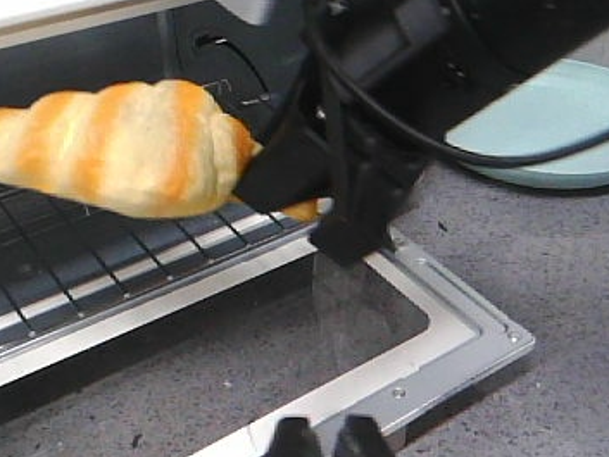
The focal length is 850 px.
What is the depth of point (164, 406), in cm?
44.3
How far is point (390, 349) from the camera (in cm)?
47.8
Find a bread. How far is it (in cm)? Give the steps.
Pixel: (147, 150)
Edge pixels: (103, 90), (103, 207)
Apparent size = 207 - 90 = 117 px
Actual size ≈ 5.2 cm
Distance = focal length · actual size / apparent size = 850 · 5.2 / 117 = 37.8 cm
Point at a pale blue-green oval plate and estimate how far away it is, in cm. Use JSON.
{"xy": [573, 99], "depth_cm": 72.0}
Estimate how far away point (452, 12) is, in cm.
28.1
